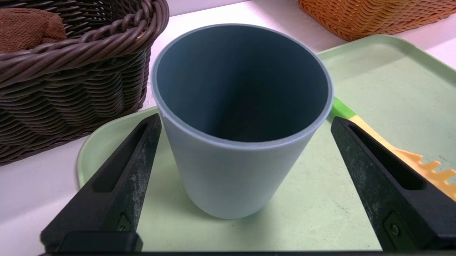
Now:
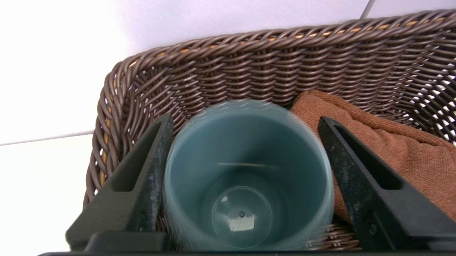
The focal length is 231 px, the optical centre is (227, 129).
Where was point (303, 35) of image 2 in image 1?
out of view
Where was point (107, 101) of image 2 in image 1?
out of view
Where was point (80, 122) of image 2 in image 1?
out of view
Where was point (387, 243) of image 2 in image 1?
on the gripper
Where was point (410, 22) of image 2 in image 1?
out of view
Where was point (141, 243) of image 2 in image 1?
on the gripper
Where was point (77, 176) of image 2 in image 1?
out of view
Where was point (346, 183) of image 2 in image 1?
on the gripper
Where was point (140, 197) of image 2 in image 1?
on the gripper
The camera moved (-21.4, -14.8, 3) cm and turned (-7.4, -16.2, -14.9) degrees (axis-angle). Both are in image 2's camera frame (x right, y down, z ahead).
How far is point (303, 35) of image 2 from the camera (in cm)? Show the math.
Match in image 1: out of view, so can't triangulate
Depth ≈ 16.7 cm
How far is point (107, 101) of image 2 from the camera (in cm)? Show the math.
Match in image 1: out of view, so can't triangulate
Depth ≈ 14.7 cm
